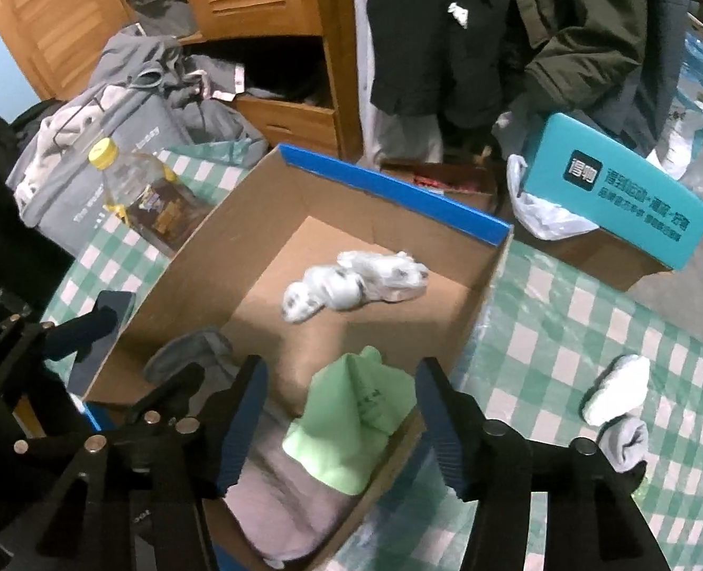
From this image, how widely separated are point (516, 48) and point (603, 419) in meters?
0.538

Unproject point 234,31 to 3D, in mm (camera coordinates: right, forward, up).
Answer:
(-273, 567, 608)

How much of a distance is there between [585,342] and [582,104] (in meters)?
0.308

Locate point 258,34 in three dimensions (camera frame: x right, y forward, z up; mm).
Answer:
(-205, 553, 570)

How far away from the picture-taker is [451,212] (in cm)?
22.8

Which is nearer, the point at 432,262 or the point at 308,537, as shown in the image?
the point at 308,537

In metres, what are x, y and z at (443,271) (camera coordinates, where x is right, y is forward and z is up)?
(0.090, 0.309, 0.013)

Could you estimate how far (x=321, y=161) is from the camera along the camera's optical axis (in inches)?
10.60

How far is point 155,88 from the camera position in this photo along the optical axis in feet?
1.419

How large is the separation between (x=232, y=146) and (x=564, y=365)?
0.634m

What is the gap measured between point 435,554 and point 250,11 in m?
0.933

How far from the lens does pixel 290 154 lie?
286mm

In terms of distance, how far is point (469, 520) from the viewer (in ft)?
0.722

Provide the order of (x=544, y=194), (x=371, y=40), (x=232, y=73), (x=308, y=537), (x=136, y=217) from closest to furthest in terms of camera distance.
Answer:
(x=308, y=537), (x=136, y=217), (x=544, y=194), (x=371, y=40), (x=232, y=73)

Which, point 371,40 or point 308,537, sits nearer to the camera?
point 308,537

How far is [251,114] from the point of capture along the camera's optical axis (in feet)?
2.699

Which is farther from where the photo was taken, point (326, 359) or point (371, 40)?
point (371, 40)

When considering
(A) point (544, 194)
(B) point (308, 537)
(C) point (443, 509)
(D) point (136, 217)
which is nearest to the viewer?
(B) point (308, 537)

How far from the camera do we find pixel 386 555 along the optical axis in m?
0.207

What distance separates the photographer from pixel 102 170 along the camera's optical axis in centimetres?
23.7

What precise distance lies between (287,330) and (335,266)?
8.5 centimetres

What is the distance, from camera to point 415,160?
2.450 ft
